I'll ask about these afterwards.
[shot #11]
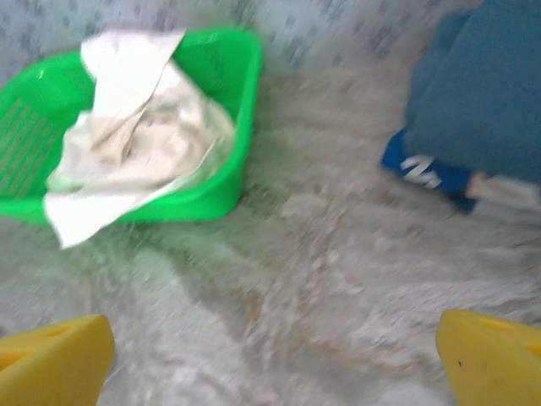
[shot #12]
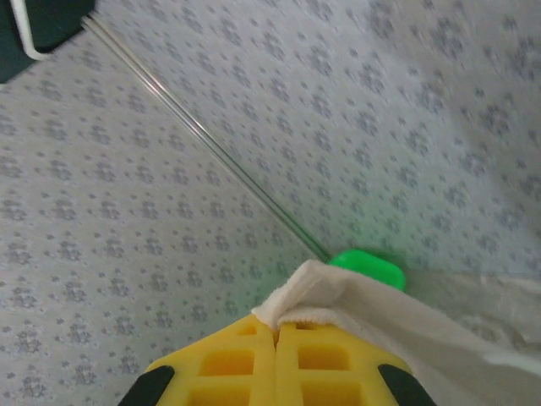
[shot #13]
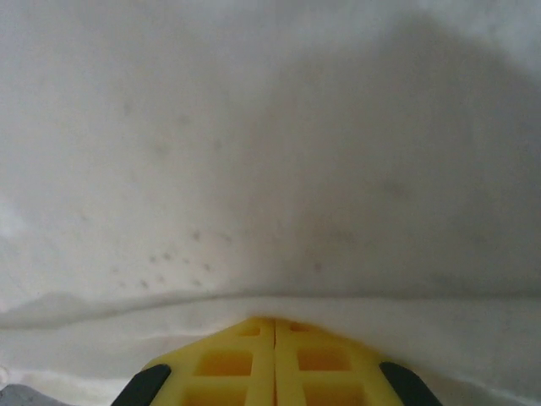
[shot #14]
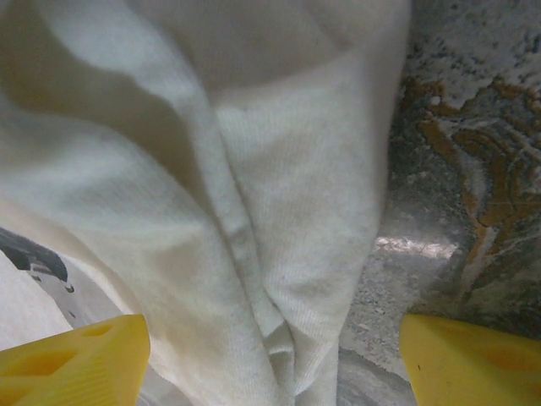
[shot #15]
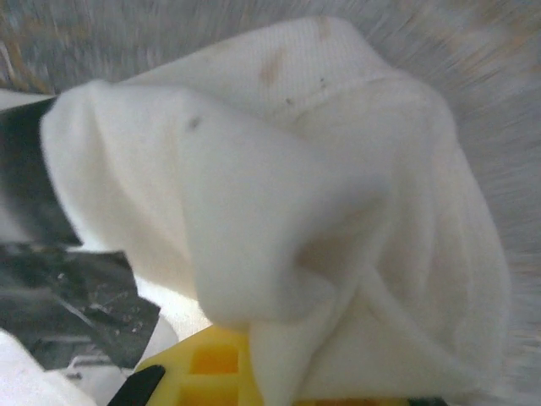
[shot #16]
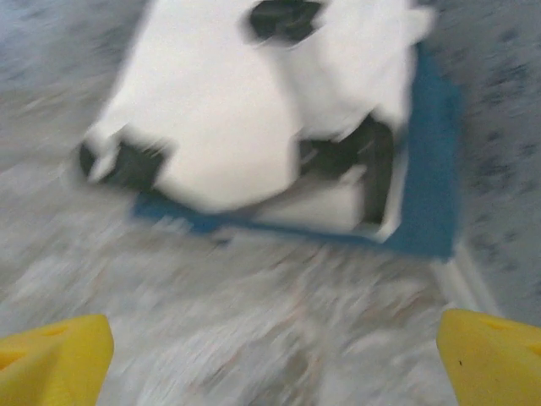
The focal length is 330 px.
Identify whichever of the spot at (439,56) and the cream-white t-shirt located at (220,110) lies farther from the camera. spot at (439,56)
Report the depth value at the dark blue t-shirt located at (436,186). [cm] 22.0
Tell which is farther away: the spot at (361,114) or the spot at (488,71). spot at (488,71)
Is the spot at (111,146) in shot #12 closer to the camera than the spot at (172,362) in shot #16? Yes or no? No
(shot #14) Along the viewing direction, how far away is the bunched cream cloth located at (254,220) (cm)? 7.9
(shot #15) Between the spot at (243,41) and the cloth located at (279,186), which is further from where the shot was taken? spot at (243,41)
